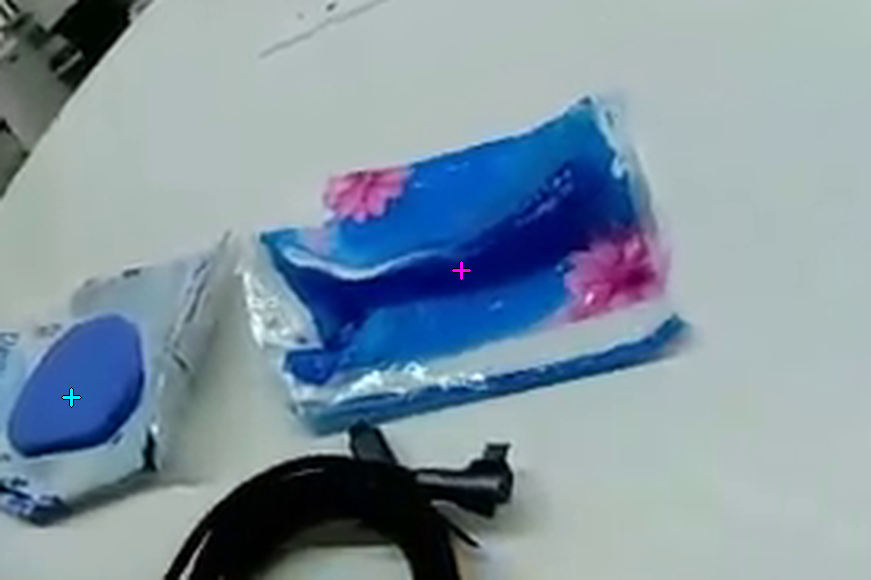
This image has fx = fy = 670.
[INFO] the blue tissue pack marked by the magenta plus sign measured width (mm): 134
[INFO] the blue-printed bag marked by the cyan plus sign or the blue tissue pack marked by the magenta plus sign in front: blue tissue pack
